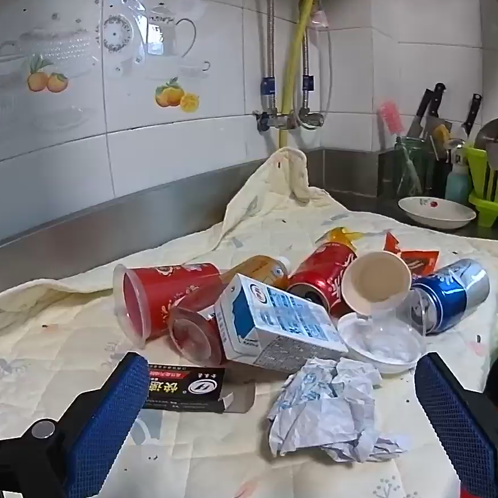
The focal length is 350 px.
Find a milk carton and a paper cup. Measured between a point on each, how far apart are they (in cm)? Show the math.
Milk carton: pixel (280, 324), depth ≈ 27.2 cm
Paper cup: pixel (378, 279), depth ≈ 37.0 cm
Offset in the image plane ≈ 11.1 cm
Depth offset = 37.0 - 27.2 = 9.8 cm
Straight-line distance = √(offset in the image plane² + depth offset²) = √(11.1² + 9.8²) = 14.8 cm
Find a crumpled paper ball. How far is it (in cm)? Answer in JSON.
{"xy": [330, 411], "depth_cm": 21.6}
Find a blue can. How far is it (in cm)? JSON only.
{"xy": [448, 293], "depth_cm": 34.1}
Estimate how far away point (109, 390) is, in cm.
8.6
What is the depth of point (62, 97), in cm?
37.8
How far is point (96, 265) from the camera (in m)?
0.473
